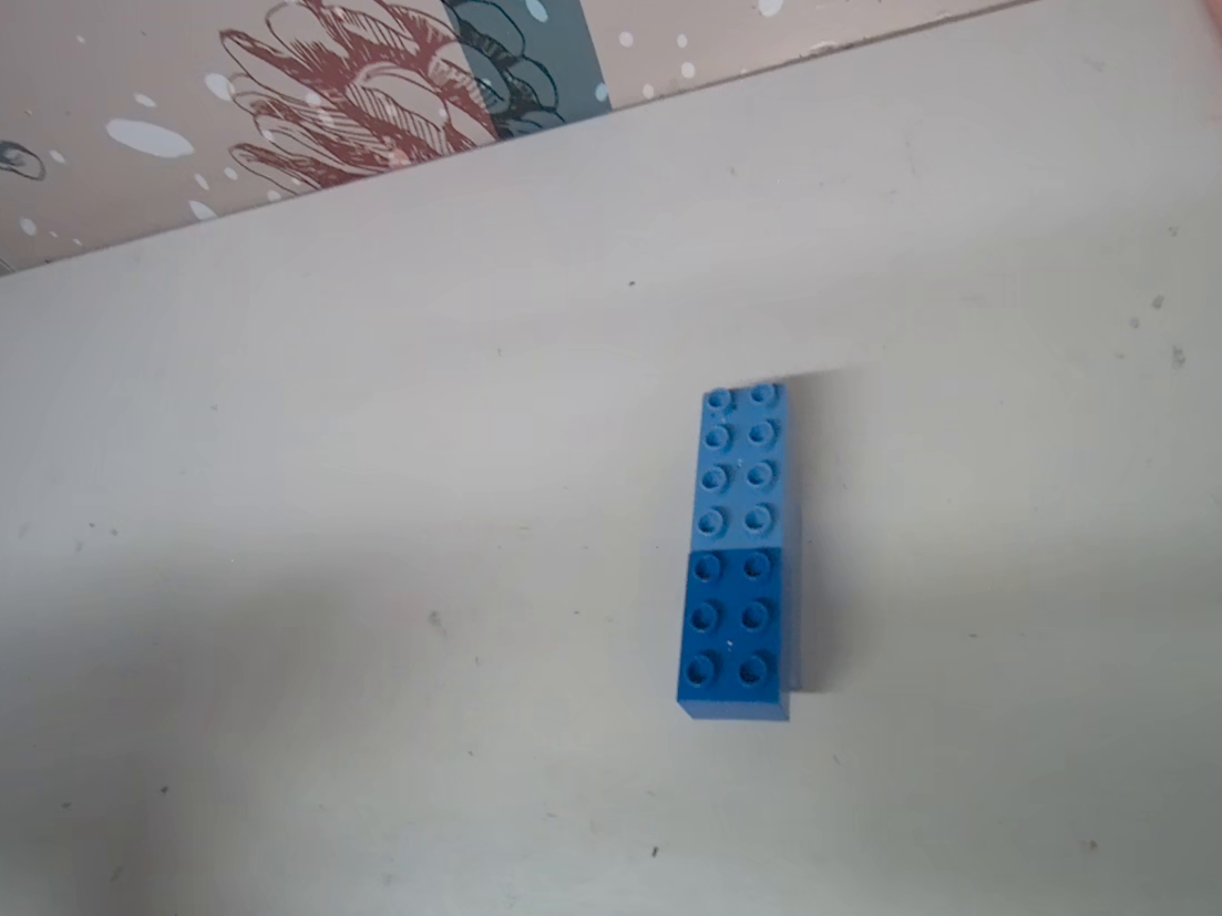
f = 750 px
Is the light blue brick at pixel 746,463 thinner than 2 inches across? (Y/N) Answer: Y
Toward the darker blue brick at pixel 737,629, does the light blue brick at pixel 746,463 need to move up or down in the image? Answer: down
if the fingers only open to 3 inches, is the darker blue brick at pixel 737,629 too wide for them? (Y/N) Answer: N
